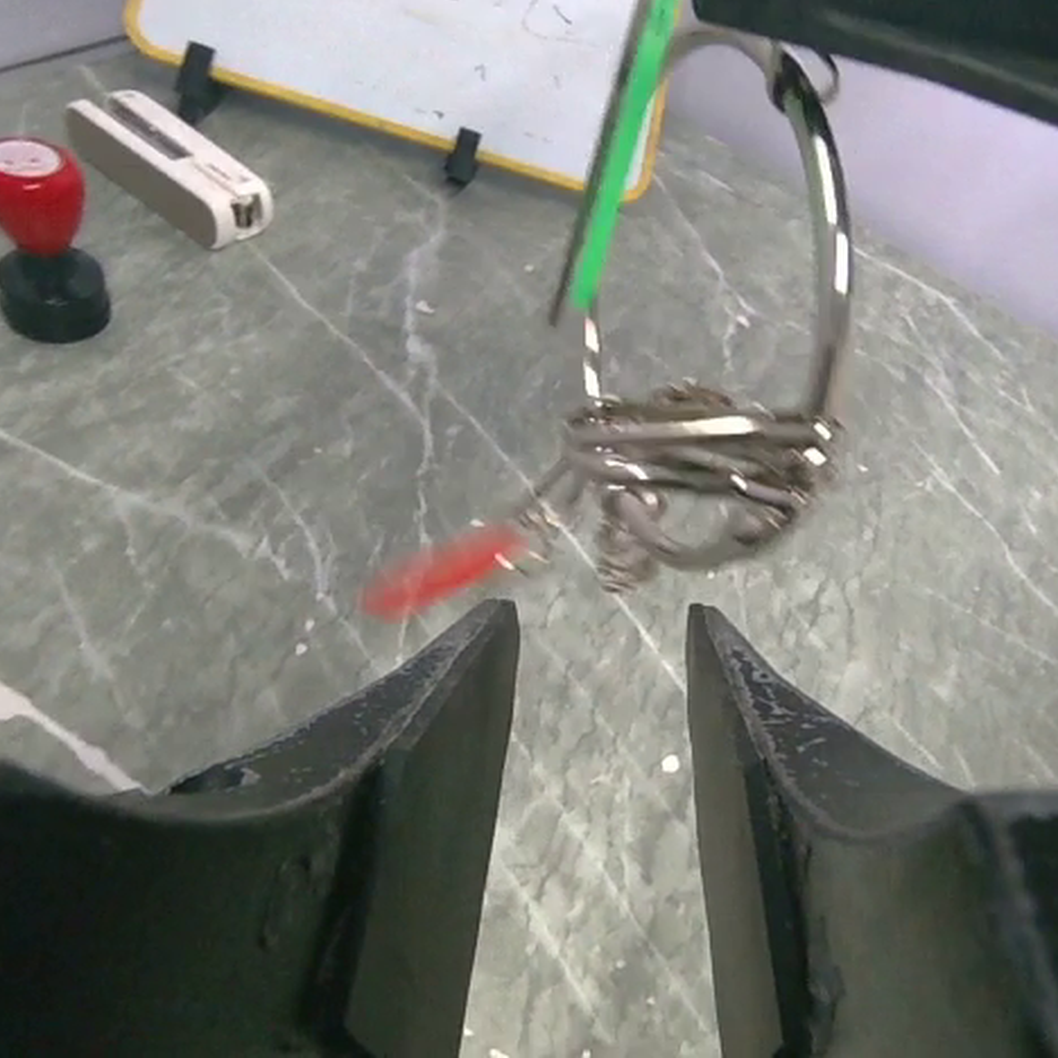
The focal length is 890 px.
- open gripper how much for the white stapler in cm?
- 4.5 cm
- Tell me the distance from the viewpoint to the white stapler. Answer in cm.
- 42.3 cm
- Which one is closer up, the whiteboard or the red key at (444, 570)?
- the red key
